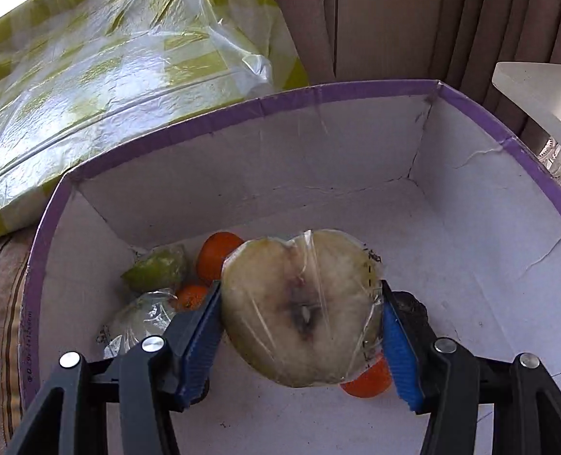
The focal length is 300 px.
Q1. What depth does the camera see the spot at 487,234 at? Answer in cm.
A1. 19.5 cm

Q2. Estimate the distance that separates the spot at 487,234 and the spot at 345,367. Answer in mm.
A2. 179 mm

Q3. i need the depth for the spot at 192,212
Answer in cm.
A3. 23.9 cm

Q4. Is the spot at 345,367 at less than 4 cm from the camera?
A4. Nope

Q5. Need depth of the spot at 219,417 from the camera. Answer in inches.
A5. 7.0 in

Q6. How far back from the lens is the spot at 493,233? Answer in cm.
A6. 18.7 cm

